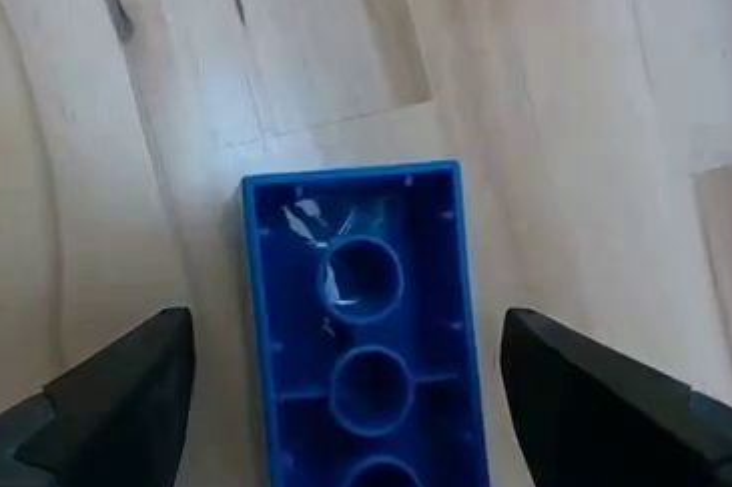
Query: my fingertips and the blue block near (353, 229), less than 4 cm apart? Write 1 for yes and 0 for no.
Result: 1
